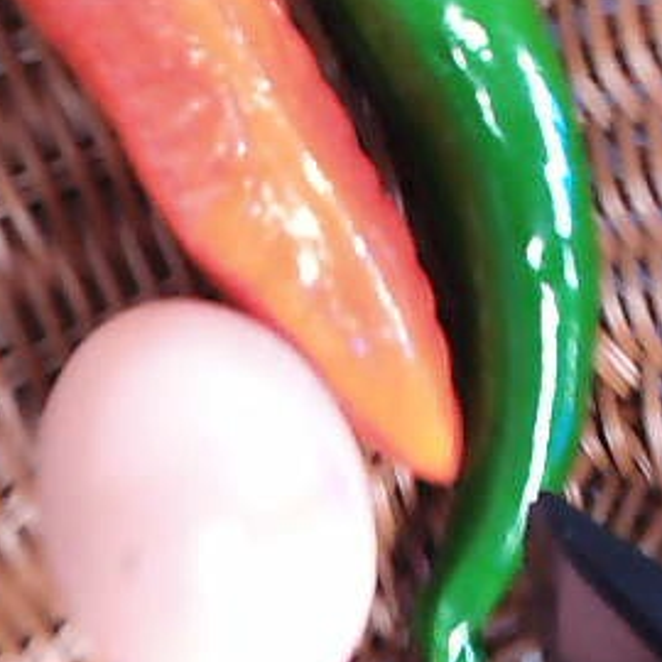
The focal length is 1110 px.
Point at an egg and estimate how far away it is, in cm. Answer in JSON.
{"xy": [202, 481], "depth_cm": 14.3}
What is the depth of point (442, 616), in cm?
17.9
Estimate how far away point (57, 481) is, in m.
0.147
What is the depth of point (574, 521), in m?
0.118
